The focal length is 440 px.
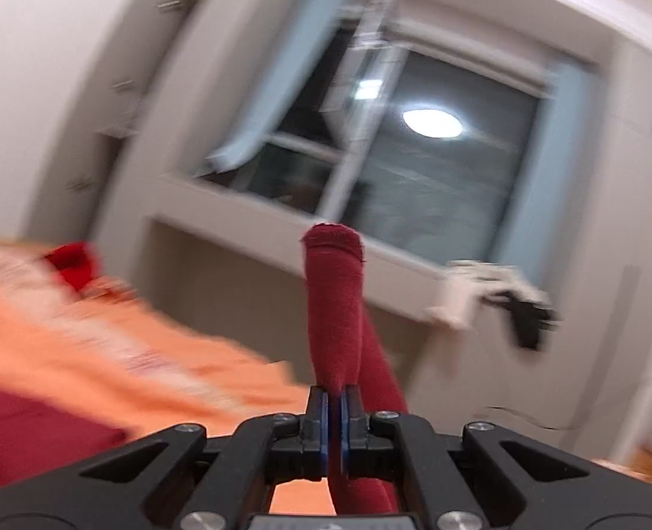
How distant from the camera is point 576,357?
1.56 m

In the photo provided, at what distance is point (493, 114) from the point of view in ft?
8.32

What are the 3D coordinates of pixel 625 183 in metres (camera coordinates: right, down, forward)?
(1.334, -0.391, 1.594)

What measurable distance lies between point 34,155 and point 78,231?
22.12 inches

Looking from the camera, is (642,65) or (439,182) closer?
(642,65)

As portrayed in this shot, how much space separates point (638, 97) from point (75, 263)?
2460 millimetres

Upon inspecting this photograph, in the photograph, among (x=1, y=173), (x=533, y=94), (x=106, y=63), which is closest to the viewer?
(x=1, y=173)

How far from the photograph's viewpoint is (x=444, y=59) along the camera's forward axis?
99.04 inches

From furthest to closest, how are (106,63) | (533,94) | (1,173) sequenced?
1. (533,94)
2. (106,63)
3. (1,173)

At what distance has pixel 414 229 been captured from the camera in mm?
2531

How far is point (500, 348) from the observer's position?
1.61 metres

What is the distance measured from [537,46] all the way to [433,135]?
2.981 ft

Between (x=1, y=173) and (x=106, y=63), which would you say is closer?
(x=1, y=173)

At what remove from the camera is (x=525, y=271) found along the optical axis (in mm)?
2031

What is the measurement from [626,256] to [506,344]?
68.7 cm

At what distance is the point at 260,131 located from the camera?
2212mm

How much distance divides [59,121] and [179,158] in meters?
0.65

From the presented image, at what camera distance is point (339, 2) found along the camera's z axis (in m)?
2.31

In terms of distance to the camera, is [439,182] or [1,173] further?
[439,182]

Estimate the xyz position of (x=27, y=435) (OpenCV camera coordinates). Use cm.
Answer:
(-25.5, 13.9, 28.5)

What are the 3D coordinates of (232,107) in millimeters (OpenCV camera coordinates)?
(-502, -848, 2202)

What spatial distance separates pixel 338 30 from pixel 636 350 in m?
2.46

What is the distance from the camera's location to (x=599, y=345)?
1547 millimetres
